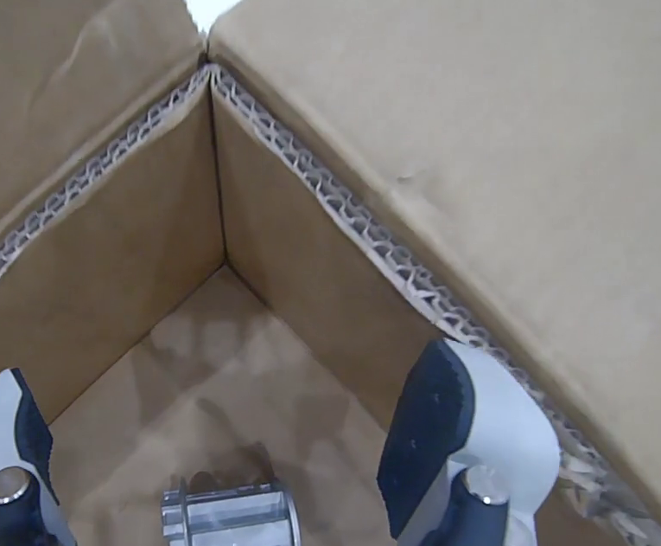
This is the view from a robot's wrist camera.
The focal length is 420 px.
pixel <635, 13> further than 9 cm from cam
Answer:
Yep.
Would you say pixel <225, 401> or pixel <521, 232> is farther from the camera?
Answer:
Pixel <225, 401>.
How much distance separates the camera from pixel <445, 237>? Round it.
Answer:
11 cm.
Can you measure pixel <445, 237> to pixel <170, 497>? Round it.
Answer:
18 cm.
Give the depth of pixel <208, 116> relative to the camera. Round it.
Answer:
12 cm.
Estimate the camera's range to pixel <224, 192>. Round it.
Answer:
16 cm.
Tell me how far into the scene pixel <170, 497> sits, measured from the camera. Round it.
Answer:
19 cm.
